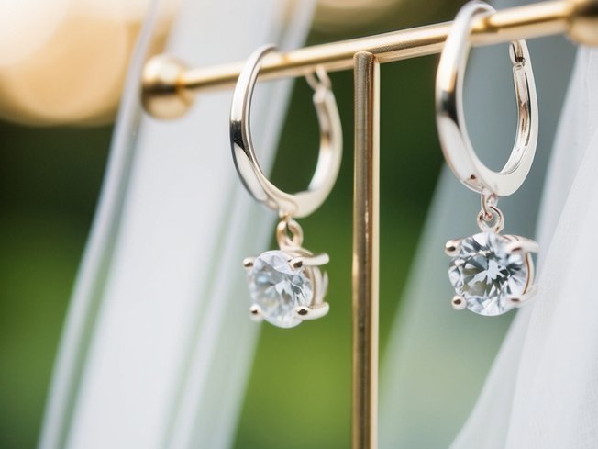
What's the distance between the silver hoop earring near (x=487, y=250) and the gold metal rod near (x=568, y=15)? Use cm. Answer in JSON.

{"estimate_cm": 2.0}

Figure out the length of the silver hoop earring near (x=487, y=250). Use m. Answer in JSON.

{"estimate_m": 0.025}

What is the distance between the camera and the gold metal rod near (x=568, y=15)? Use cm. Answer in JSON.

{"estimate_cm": 8.3}

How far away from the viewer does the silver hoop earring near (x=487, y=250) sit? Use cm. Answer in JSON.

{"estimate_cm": 8.7}

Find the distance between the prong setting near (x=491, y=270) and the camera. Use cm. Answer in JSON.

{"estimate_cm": 8.7}

